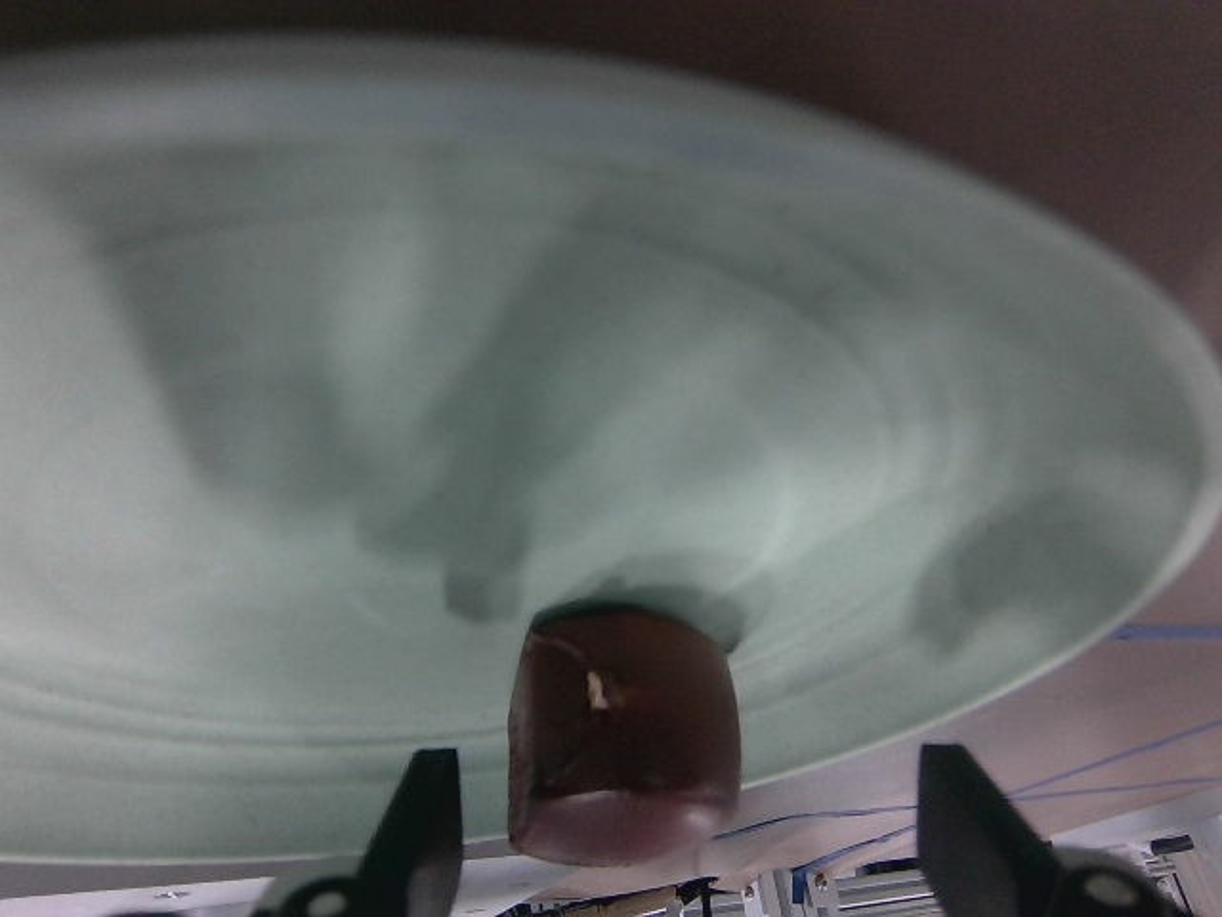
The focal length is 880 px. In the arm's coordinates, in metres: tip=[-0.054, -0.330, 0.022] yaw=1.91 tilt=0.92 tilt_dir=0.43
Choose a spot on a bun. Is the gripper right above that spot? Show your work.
Bun: at (621, 738)
Spot straight below the gripper: (684, 778)
Error right in the image ~ -0.011 m
Error up in the image ~ 0.027 m
Image right, in the arm's axes = (cos(yaw), sin(yaw)) = (cos(1.91), sin(1.91)) = (-0.333, 0.943)
Image up, in the arm's axes = (-sin(yaw), cos(yaw)) = (-0.943, -0.333)
Move = error right * image right + error up * image up = -0.011 * (-0.333, 0.943) + 0.027 * (-0.943, -0.333) = (-0.022, -0.019) m
Target = tip + move = (-0.054, -0.330) + (-0.022, -0.019) = (-0.076, -0.349) m
Length of the move = sqrt((-0.022)**2 + (-0.019)**2) = 0.029 m
Lined up (within 0.02 m)? 0.029 >= 0.02, so no
